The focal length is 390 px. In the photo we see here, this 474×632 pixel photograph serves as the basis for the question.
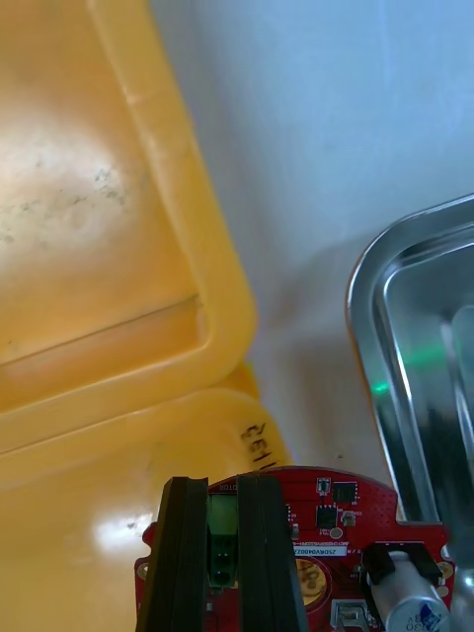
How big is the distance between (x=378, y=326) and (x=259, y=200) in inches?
3.43

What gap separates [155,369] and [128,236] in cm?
8.1

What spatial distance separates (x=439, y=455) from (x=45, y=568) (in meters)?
0.247

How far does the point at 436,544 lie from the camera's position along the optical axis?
10.5cm

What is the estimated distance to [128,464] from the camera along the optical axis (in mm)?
220

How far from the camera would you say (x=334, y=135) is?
0.180m

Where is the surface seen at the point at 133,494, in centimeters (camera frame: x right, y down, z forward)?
(-5.5, 10.9, 22.4)

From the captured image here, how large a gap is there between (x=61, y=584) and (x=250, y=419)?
0.201 meters

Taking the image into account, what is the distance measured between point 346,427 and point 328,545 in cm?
11.7

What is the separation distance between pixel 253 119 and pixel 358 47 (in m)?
0.056

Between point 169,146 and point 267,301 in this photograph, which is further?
point 267,301

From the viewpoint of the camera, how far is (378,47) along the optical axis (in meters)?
0.171

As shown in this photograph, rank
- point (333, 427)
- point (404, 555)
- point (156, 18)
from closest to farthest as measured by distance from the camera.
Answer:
point (404, 555) < point (156, 18) < point (333, 427)

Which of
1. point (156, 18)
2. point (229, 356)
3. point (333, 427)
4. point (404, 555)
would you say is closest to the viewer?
point (404, 555)

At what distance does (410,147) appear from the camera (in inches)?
7.14

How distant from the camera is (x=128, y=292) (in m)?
0.195

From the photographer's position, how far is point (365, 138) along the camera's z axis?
0.181m

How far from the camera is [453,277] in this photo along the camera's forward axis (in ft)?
0.641

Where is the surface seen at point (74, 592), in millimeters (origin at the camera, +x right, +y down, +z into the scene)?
(-96, 181, 242)

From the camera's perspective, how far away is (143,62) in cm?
11.1

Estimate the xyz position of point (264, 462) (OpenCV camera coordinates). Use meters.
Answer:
(0.014, 0.058, 0.144)

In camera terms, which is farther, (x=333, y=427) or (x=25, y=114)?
(x=333, y=427)

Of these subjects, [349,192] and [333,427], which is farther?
[333,427]
